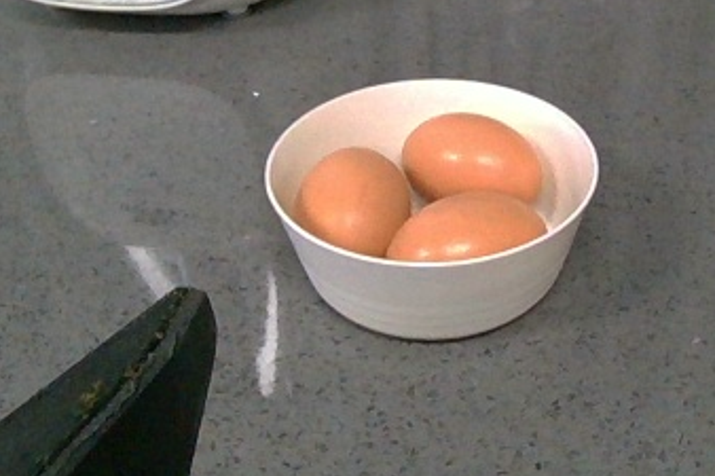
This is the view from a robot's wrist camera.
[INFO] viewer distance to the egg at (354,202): 29.6 centimetres
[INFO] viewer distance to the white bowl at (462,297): 27.2 centimetres
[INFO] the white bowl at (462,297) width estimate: 10.9 centimetres
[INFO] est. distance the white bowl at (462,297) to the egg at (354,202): 5.3 centimetres
